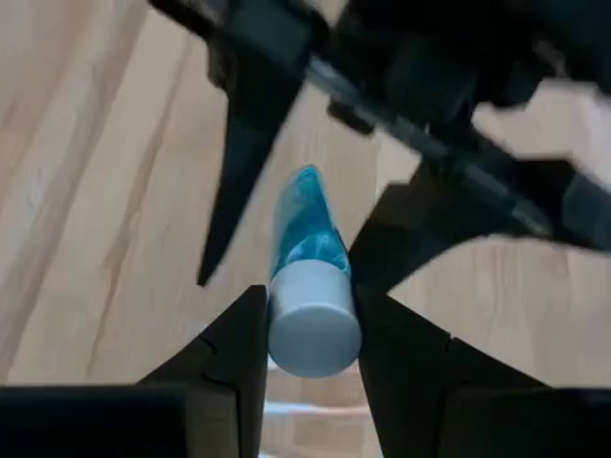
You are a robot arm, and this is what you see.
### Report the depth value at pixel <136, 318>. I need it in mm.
273 mm.

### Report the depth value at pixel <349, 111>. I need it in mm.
145 mm.

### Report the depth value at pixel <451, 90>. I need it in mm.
126 mm.

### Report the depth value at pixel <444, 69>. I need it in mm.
124 mm.

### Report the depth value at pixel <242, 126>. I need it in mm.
124 mm.

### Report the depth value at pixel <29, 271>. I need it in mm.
265 mm.

